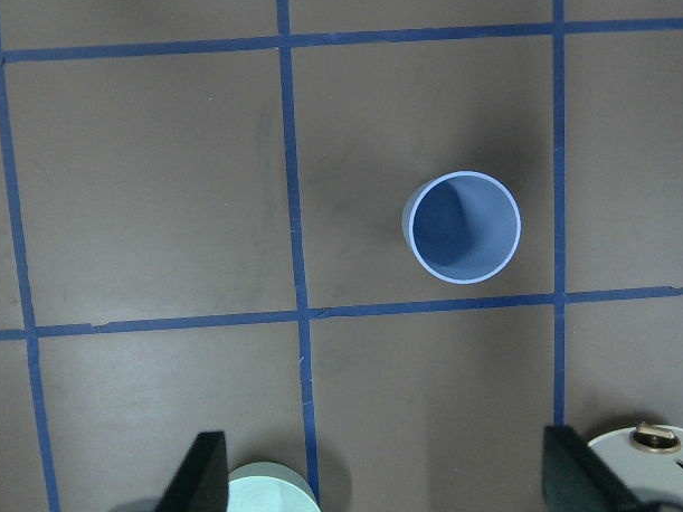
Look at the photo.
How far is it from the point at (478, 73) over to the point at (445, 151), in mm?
approximately 72mm
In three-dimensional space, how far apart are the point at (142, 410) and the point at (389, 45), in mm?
approximately 396mm
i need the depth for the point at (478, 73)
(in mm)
approximately 443mm
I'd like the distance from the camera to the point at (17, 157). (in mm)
approximately 445mm
